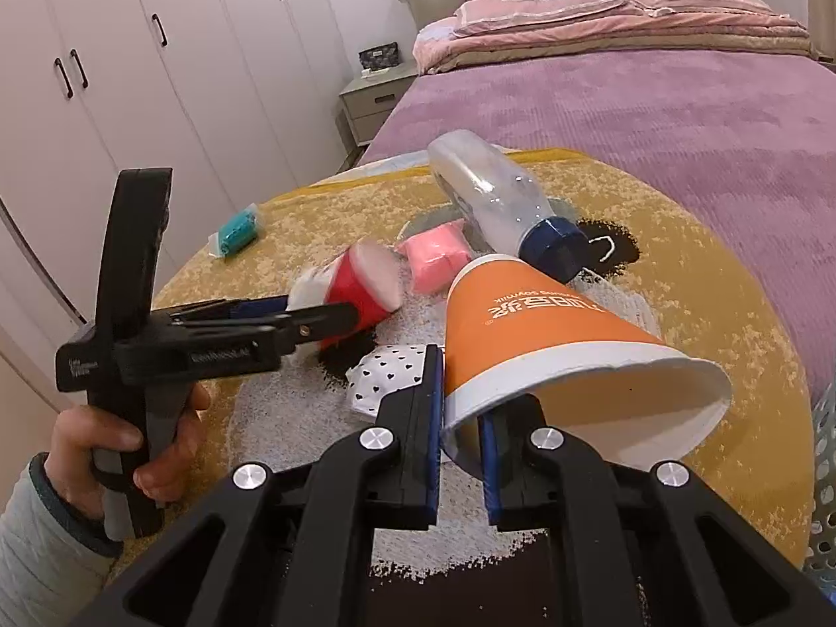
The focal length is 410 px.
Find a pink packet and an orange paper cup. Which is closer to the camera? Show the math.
Pink packet: at (435, 255), depth ≈ 26.8 cm
Orange paper cup: at (548, 336), depth ≈ 10.3 cm
Compare the depths: 10.3 < 26.8
Closer: orange paper cup
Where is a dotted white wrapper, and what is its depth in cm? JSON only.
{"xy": [389, 369], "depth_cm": 21.1}
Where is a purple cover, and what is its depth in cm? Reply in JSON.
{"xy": [660, 110], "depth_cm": 84.2}
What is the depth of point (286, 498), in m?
0.067
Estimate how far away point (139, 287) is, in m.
0.148
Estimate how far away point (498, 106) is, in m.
1.029
